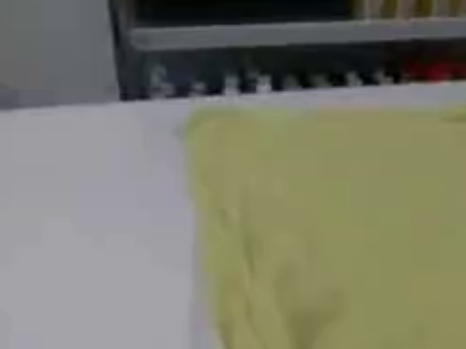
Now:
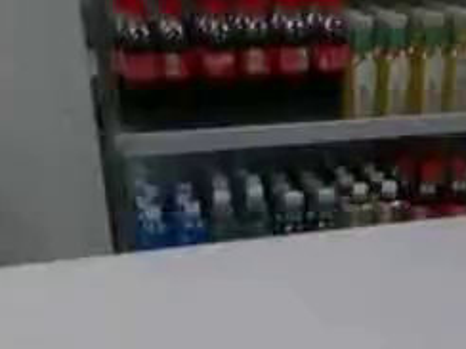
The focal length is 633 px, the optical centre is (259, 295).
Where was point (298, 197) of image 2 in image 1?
hidden
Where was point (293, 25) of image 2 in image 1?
out of view
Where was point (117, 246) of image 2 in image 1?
hidden
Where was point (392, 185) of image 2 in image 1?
hidden
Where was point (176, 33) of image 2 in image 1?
out of view
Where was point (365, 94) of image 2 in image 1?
out of view
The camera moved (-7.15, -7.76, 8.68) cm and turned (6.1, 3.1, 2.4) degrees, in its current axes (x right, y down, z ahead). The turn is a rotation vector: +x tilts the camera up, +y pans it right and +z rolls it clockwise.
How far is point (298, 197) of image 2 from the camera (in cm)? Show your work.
Same point in image 1: hidden, so can't triangulate
Depth ≈ 130.8 cm
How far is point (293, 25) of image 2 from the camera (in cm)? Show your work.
Same point in image 1: out of view, so can't triangulate
Depth ≈ 117.5 cm
